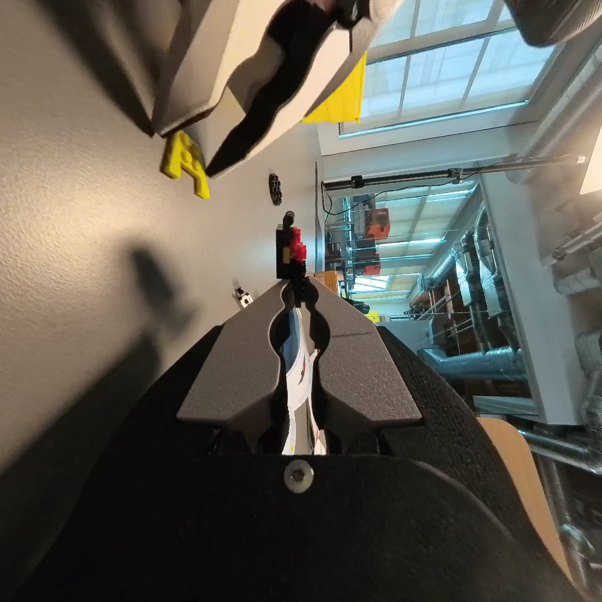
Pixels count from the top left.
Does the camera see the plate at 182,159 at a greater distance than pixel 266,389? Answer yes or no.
yes
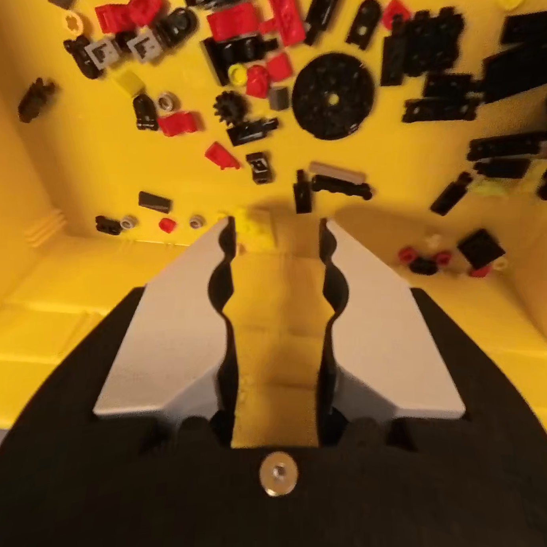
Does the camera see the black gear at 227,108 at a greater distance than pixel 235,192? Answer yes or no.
no
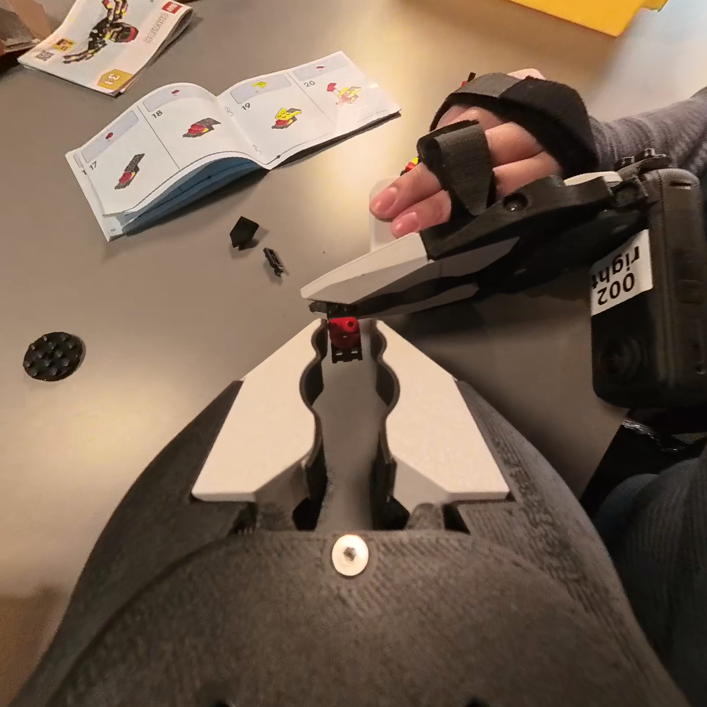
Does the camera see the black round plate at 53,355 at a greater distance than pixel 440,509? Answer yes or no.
yes
